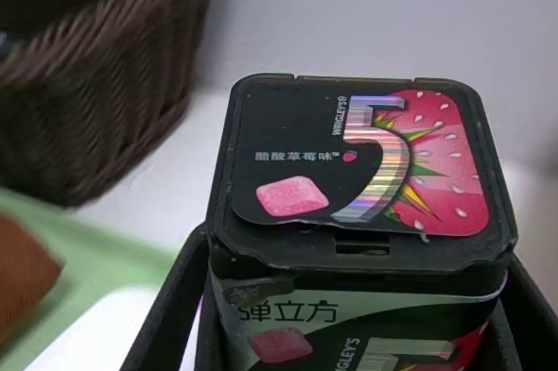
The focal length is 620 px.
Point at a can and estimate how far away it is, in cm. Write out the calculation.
Pixel: (360, 220)
Edges: (211, 276), (502, 285)
Size in the image = √((502 - 211)² + (285 - 276)²) = 291 px
True size ≈ 4.3 cm
Depth = focal length · true size / size in the image = 620 · 4.3 / 291 = 9.2 cm
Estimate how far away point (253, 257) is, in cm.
8.7
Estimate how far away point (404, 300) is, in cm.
9.1
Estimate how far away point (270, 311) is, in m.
0.09
